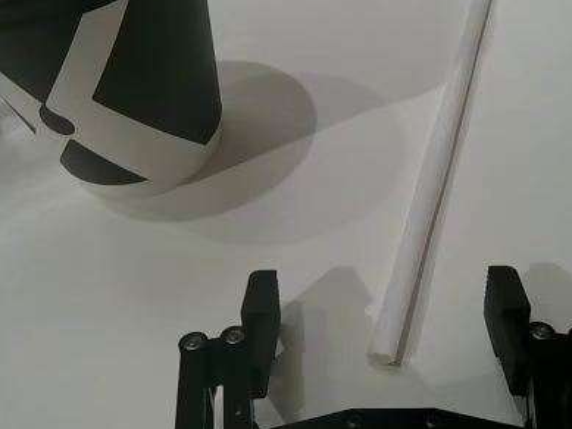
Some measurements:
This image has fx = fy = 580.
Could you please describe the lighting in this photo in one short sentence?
The lighting is rather dim, with soft shadows falling across the white surface.
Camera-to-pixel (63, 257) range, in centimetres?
Pixel (63, 257) sits about 21.6 centimetres away.
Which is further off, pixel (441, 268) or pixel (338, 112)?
pixel (338, 112)
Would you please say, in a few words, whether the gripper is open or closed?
It is open.
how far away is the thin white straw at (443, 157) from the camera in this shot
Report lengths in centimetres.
I'd say 21.6 centimetres.
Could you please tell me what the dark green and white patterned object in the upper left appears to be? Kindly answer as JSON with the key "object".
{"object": "cup"}
